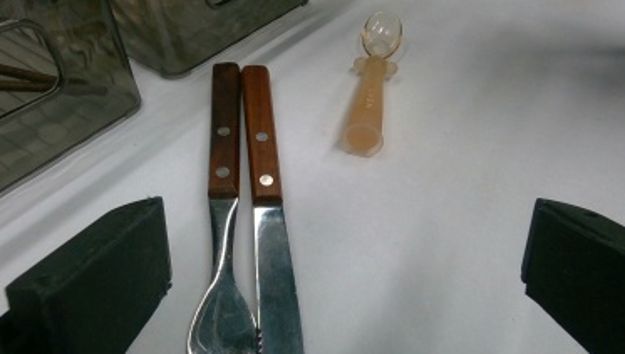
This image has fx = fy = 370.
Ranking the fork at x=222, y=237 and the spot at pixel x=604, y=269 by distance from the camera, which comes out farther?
I'd go with the fork at x=222, y=237.

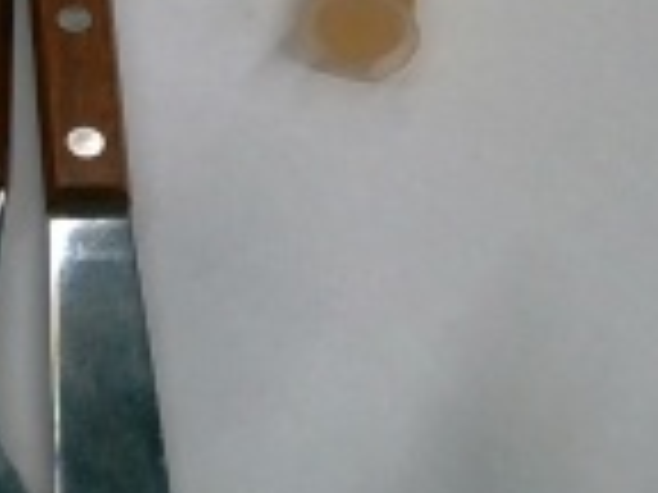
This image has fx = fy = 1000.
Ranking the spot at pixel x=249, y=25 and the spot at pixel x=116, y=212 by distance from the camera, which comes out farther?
I'd go with the spot at pixel x=249, y=25.

